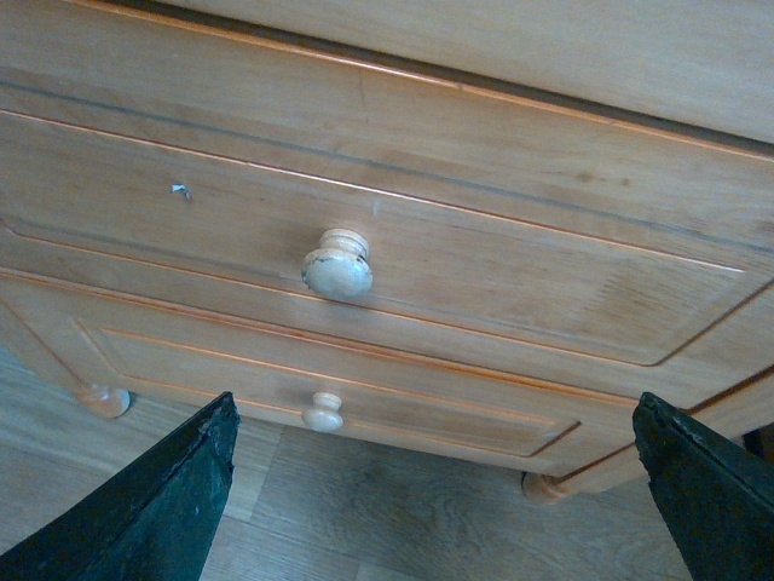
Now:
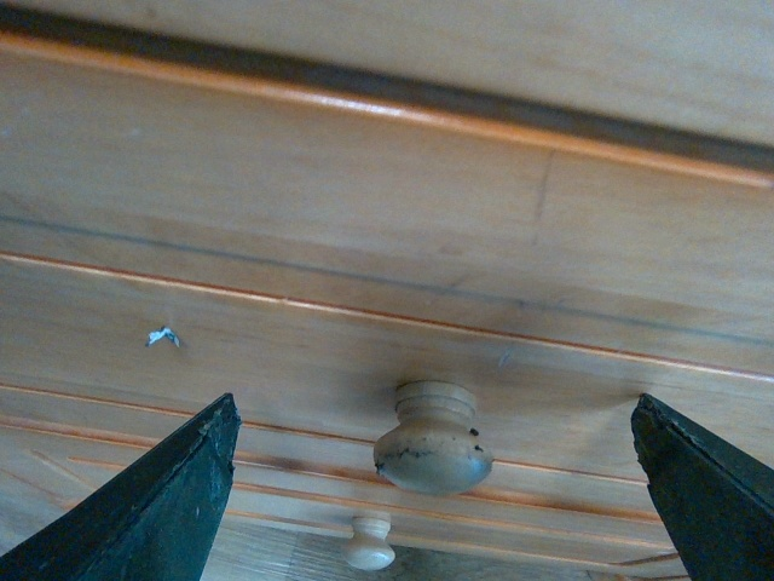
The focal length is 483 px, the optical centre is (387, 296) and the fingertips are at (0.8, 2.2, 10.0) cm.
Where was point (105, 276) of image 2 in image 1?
[151, 146]
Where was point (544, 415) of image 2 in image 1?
[410, 259]
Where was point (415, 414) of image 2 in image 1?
[328, 245]
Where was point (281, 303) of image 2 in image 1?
[247, 165]
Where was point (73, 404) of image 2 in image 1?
[114, 264]
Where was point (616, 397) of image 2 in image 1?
[450, 241]
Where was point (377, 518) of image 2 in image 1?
[330, 392]
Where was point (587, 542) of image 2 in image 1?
[491, 419]
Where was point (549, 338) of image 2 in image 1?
[396, 191]
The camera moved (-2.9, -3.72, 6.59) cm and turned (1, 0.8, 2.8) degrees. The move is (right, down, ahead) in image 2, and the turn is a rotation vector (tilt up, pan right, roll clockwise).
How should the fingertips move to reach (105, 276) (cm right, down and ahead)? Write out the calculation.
In image 1: (151, 146)
Lens distortion: small
With the camera's turn undone = (151, 146) rotated by (-1, -0.8, -2.8) degrees = (137, 166)
Shift in y = 166 - 276 = -110 px
Pixels from centre = 166 - 296 = -130 px
Depth = (focal length × move down - pixels from centre × move ahead) / shift = (483 × (-3.72) - (-130) × 6.59) / (-110) = (-1796.76 - (-856.7)) / (-110) = -940.06 / (-110) = 8.5 cm
Right of the camera = (x - centre x) × depth / focal length = (105 - 387) × 8.5 / 483 = -5.0 cm
Down from the camera = (y - centre y) × depth / focal length = (276 - 296) × 8.5 / 483 = -0.4 cm
From the fingertips = (right, down, depth) - fingertips = (-5.0, -0.4, 8.5) - (0.8, 2.2, 10.0) = (-5.8, -2.6, -1.5) cm
Between the fingers? no
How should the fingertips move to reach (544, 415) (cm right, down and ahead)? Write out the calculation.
In image 1: (410, 259)
Lens distortion: small
With the camera's turn undone = (410, 259) rotated by (-1, -0.8, -2.8) degrees = (402, 267)
Shift in y = 267 - 415 = -148 px
Pixels from centre = 267 - 296 = -29 px
Depth = (focal length × move down - pixels from centre × move ahead) / shift = (483 × (-3.72) - (-29) × 6.59) / (-148) = (-1796.76 - (-191.11)) / (-148) = -1605.65 / (-148) = 10.8 cm
Right of the camera = (x - centre x) × depth / focal length = (544 - 387) × 10.8 / 483 = 3.5 cm
Down from the camera = (y - centre y) × depth / focal length = (415 - 296) × 10.8 / 483 = 2.7 cm
From the fingertips = (right, down, depth) - fingertips = (3.5, 2.7, 10.8) - (0.8, 2.2, 10.0) = (2.7, 0.5, 0.8) cm
Between the fingers? maybe
